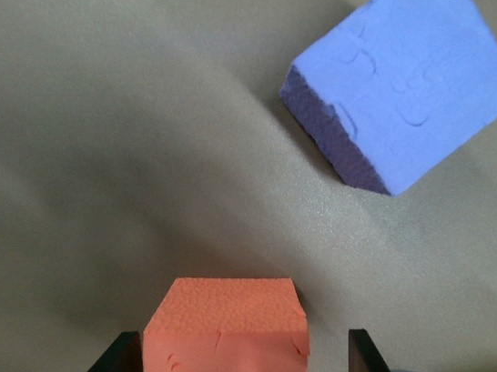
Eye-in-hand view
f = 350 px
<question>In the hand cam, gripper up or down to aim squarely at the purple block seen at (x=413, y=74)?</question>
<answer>Go up to aim at the purple block seen at (x=413, y=74).</answer>
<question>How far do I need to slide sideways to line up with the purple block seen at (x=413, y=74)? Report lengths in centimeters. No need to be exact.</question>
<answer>Estimate: 6cm right.</answer>
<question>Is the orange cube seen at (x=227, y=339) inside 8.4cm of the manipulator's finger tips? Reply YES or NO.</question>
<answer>YES.</answer>
